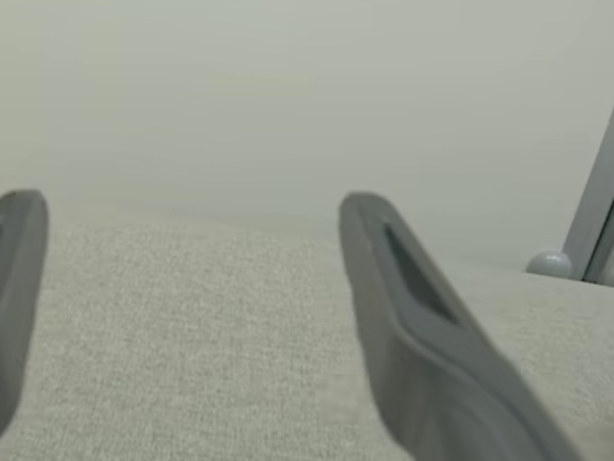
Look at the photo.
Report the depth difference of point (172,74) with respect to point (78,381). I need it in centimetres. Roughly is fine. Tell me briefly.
Around 41 cm deeper.
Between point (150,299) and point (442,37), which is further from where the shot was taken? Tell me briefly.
I think point (442,37).
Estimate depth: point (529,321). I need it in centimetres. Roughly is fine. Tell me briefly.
Estimated at 42 cm.
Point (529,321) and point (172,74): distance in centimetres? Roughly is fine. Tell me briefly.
It comes to 43 cm.
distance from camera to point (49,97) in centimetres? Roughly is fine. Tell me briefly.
Looks like 73 cm.
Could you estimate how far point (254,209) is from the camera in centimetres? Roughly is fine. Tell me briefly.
Estimated at 77 cm.
